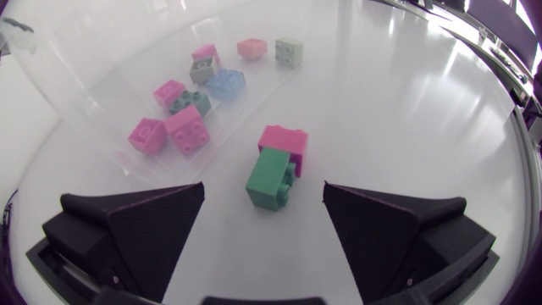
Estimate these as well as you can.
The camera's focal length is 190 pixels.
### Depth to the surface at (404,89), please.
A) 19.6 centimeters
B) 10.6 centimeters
A)

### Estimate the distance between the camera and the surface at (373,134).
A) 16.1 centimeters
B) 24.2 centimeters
A)

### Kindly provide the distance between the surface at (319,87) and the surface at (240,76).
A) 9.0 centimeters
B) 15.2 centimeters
A)

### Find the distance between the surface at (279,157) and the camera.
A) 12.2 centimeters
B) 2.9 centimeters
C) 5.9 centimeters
A)

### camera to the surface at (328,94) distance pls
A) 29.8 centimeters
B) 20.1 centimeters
B)

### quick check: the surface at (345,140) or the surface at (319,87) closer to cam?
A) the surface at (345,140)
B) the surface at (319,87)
A)

